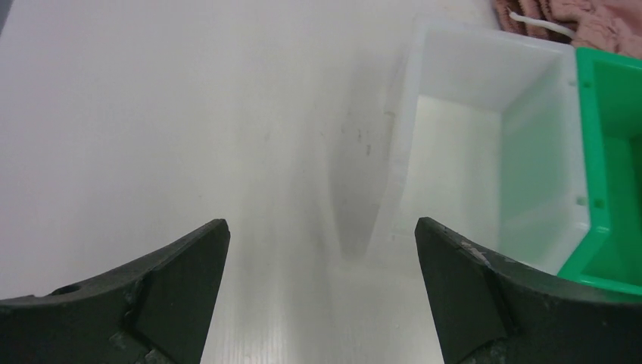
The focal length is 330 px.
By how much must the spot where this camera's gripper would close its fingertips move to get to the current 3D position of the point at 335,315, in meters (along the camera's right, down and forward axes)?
(0.008, 0.076, 0.083)

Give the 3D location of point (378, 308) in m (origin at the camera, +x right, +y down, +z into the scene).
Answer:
(0.038, 0.090, 0.236)

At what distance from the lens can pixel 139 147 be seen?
0.271 m

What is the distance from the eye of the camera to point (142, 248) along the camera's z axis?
0.794 ft

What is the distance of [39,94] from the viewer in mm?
284

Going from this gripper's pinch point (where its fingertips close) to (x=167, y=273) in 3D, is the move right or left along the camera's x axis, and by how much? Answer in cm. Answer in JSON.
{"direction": "left", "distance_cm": 4.2}

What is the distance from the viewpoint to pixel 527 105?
10.42 inches

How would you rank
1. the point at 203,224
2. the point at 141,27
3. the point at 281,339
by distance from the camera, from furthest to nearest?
1. the point at 141,27
2. the point at 203,224
3. the point at 281,339

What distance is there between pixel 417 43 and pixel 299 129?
116 millimetres

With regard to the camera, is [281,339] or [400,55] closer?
[281,339]

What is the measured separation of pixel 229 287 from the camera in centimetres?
23.5

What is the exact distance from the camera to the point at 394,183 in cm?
19.2

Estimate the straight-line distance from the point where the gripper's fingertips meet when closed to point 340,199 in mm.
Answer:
116

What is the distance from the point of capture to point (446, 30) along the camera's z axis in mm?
240

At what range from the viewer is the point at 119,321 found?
7.0 centimetres

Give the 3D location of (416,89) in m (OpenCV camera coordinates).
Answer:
(0.059, -0.061, 0.213)

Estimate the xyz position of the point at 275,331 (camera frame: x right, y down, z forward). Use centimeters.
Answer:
(-3.6, 10.3, 22.7)

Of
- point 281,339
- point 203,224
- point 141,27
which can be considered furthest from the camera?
point 141,27

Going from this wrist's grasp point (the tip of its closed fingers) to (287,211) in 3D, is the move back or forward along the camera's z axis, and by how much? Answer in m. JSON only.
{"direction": "forward", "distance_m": 0.109}

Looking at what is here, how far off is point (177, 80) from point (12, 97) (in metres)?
0.139

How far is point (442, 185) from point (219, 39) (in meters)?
0.250

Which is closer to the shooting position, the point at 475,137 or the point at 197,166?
the point at 197,166

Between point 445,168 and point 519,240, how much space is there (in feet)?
0.260

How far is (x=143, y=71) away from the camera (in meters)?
0.299

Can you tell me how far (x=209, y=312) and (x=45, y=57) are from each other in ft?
1.061

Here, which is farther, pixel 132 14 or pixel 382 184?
pixel 132 14

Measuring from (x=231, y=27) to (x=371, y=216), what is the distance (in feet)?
0.761
